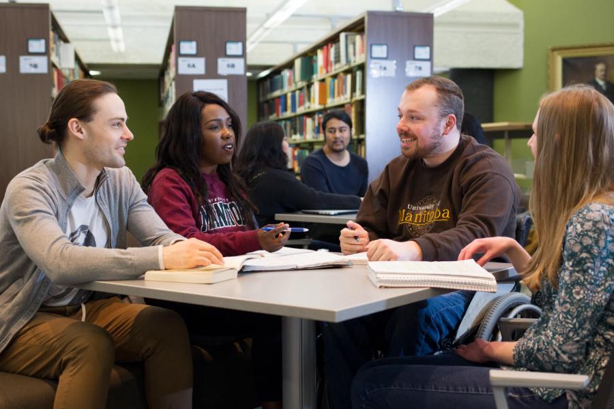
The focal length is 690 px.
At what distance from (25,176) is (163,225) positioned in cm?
48

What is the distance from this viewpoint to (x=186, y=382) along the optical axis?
1938 mm

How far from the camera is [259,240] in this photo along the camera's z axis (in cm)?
222

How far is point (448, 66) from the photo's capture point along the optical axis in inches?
423

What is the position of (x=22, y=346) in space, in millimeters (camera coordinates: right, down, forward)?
(-767, 383, 1854)

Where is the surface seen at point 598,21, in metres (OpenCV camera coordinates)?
(4.13, -2.60, 9.75)

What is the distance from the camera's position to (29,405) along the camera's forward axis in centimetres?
177

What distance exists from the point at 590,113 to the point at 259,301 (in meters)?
0.81

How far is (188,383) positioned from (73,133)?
2.74ft

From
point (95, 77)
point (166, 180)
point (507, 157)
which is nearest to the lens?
point (166, 180)

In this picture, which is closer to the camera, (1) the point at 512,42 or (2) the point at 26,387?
(2) the point at 26,387

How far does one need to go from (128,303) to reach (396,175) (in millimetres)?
1034

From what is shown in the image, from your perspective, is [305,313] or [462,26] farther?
[462,26]

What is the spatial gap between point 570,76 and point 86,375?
9575 millimetres

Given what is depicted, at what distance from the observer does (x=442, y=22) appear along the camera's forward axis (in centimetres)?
1077

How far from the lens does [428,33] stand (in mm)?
5957

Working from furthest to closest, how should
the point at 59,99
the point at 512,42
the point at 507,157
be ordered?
1. the point at 512,42
2. the point at 507,157
3. the point at 59,99

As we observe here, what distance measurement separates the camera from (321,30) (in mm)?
11531

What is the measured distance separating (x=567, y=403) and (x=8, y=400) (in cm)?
134

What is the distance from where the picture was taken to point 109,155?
212 cm

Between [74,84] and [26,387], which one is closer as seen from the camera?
[26,387]

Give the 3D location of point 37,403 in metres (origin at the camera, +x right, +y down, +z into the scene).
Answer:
(-0.70, 0.52, 1.78)

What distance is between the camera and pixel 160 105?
12.5 m
